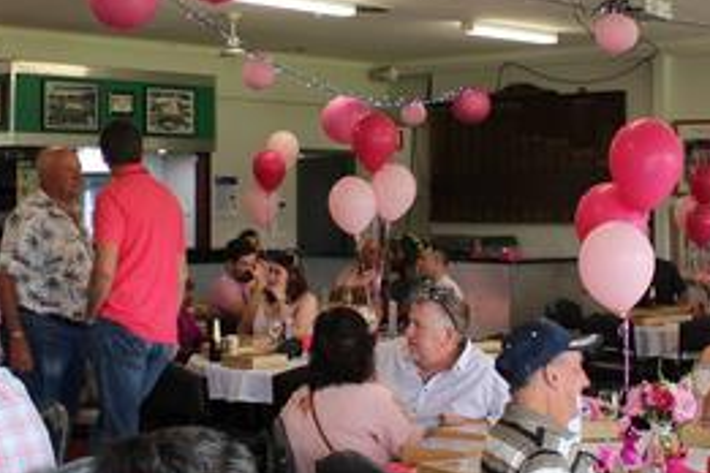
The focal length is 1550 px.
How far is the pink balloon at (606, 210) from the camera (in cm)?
693.9
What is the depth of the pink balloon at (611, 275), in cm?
571.1
